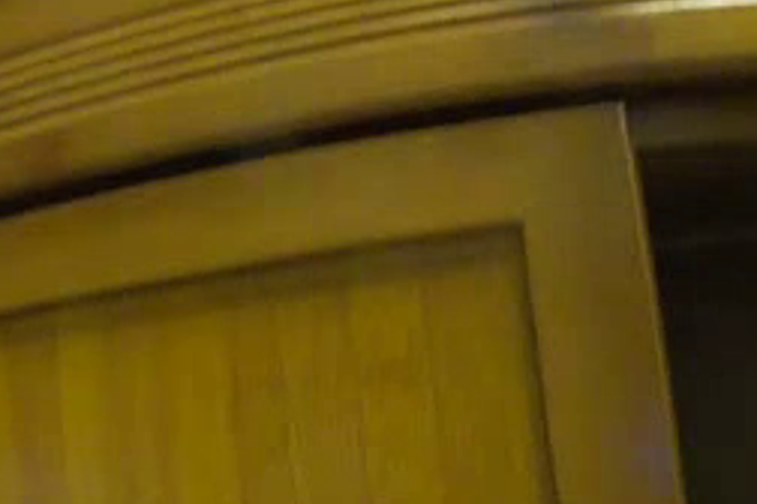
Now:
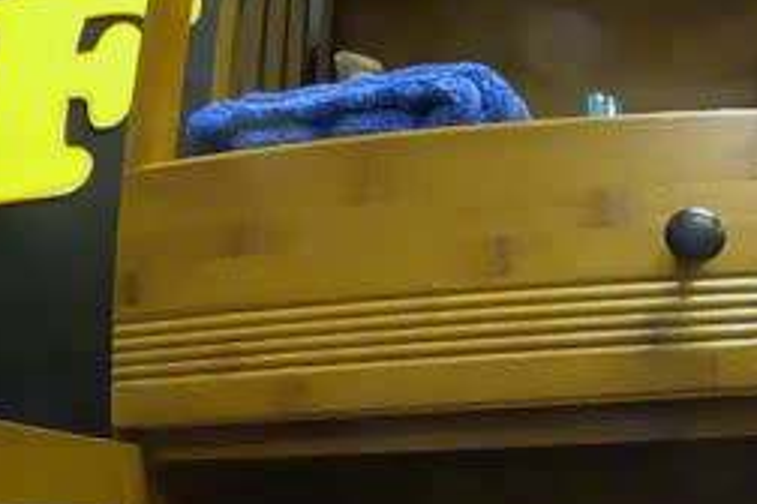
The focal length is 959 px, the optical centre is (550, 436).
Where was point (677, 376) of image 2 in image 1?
[590, 53]
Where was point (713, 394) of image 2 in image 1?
[650, 78]
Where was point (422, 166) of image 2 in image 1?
out of view
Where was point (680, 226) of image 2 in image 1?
out of view
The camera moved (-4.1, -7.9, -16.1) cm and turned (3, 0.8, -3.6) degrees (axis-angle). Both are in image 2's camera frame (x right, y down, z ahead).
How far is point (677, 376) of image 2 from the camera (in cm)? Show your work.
In image 1: (590, 53)
Lens distortion: too large to triangulate
Depth: about 42.3 cm
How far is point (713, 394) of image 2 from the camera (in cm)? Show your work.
In image 1: (650, 78)
Lens distortion: too large to triangulate
Depth: about 42.5 cm
